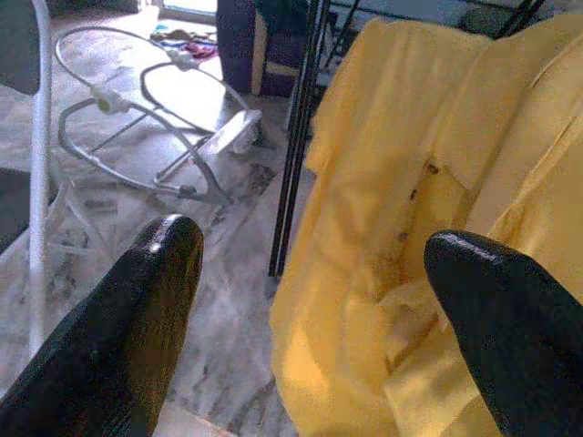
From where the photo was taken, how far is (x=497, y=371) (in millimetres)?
73

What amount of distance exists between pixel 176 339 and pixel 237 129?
1146 millimetres

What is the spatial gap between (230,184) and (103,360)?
1.21 metres

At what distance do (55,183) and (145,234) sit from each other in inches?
21.25

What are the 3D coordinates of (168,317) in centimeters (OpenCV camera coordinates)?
(-2.6, 2.0, 7.5)

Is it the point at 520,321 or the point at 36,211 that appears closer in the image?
the point at 520,321

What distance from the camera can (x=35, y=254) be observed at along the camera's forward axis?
0.52 m

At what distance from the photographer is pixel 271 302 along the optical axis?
93.6 centimetres

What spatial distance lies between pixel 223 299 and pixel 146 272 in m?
0.89

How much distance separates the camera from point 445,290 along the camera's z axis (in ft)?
0.31

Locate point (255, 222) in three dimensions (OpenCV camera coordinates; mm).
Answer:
(-119, 12, 1134)

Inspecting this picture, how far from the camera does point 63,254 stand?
937 mm

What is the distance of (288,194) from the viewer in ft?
2.79

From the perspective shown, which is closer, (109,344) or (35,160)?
(109,344)

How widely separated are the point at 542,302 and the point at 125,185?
1.25 meters

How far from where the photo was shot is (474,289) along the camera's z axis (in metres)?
0.08

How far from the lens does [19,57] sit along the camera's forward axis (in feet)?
1.47

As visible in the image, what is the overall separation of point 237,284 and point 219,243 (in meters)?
0.15

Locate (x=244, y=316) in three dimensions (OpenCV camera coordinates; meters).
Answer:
(-0.122, 0.237, 0.903)

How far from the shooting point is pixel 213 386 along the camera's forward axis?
779 millimetres

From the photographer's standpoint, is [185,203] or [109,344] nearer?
[109,344]

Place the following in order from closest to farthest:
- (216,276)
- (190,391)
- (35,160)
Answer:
1. (35,160)
2. (190,391)
3. (216,276)

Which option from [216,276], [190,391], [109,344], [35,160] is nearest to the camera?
[109,344]
